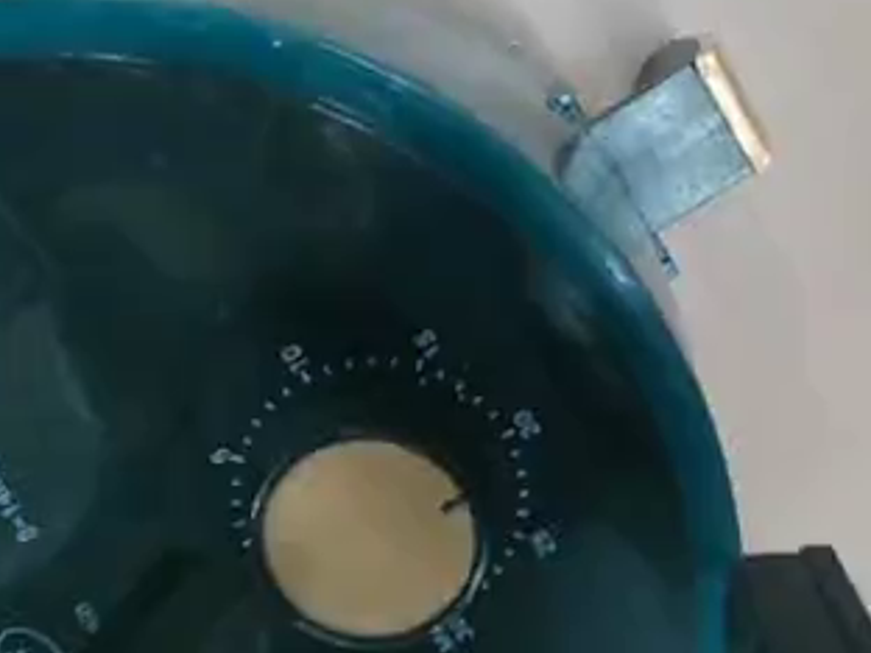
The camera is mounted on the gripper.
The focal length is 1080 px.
> Estimate the knob's real width, not how big it looks in the image.
3.1 cm
> What distance is there between the green air fryer at pixel x=205, y=447 and the knob at pixel x=364, y=539?
3.4 cm
> Work out how far the green air fryer is from the camera's viewpoint.
17.0 cm
